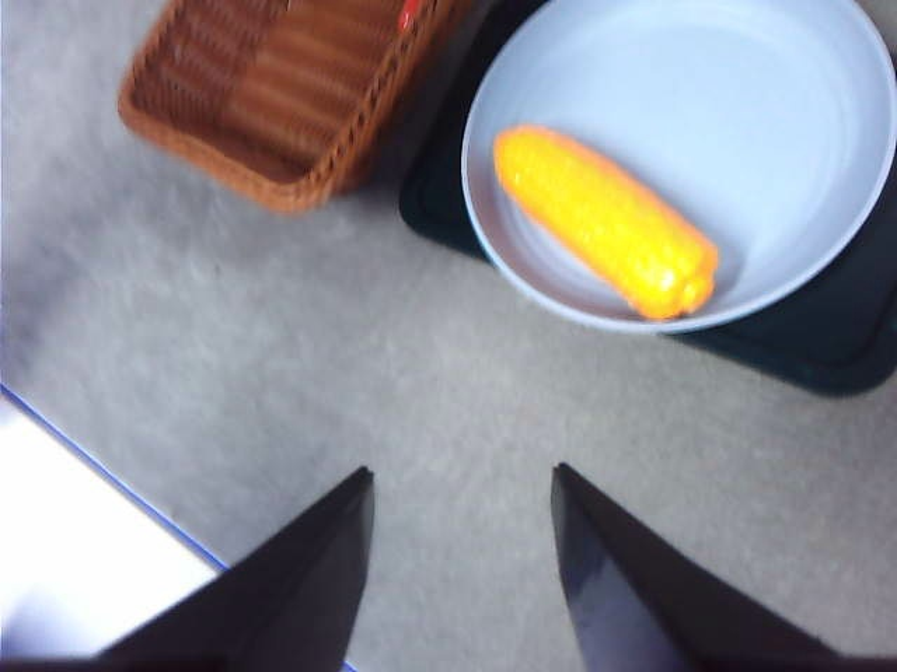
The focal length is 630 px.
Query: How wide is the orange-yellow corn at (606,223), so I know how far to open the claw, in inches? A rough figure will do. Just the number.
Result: 2
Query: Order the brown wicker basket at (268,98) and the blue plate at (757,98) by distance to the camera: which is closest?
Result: blue plate
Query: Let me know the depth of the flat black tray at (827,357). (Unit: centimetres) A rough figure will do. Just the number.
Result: 28
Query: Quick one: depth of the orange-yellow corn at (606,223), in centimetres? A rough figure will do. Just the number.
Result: 29
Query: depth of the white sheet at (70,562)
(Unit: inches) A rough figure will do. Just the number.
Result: 16
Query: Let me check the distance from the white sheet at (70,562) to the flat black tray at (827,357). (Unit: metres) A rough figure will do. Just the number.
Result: 0.45
